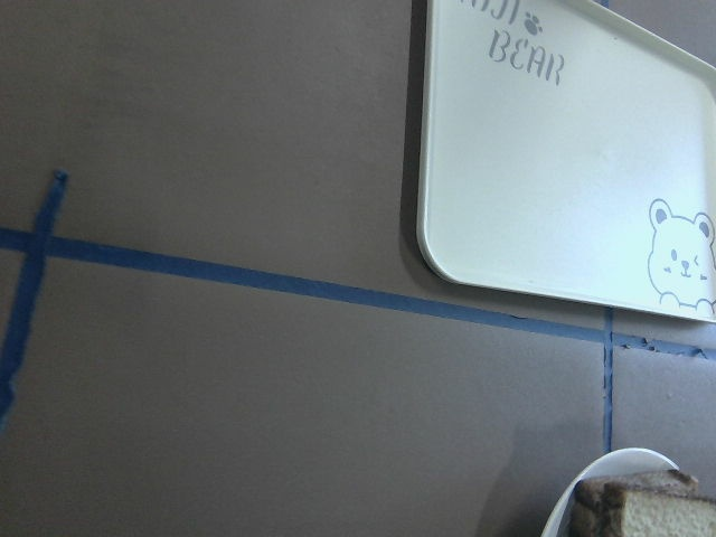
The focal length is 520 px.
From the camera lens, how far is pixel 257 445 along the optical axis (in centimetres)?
27.9

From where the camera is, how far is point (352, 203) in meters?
0.326

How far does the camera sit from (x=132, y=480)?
24.9cm

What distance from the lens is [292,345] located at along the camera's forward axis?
29.6 centimetres

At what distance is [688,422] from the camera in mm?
456

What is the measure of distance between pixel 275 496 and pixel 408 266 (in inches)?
6.22

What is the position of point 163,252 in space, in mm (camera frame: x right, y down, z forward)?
(-101, -10, 270)

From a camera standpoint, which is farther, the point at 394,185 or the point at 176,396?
the point at 394,185

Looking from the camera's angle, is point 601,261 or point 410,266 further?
point 601,261

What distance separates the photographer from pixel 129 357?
256 mm

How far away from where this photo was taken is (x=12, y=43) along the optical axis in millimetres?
251

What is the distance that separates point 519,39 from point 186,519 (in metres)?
0.410

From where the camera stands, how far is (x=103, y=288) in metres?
0.255

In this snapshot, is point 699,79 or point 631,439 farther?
point 699,79

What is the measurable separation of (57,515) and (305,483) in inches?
4.74

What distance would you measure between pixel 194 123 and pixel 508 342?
0.252 meters

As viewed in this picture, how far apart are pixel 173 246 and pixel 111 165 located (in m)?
0.051

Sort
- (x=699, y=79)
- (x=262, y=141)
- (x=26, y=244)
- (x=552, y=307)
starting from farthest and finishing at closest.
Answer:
(x=699, y=79)
(x=552, y=307)
(x=262, y=141)
(x=26, y=244)

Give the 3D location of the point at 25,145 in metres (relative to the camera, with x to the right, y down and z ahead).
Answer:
(-0.159, -0.060, 0.247)

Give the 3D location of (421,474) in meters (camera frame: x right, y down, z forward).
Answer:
(0.039, 0.126, 0.323)

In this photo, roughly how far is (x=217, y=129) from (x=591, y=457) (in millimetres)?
353

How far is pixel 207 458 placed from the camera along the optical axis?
266 mm

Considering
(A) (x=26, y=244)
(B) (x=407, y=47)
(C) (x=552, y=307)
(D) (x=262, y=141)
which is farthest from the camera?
(C) (x=552, y=307)
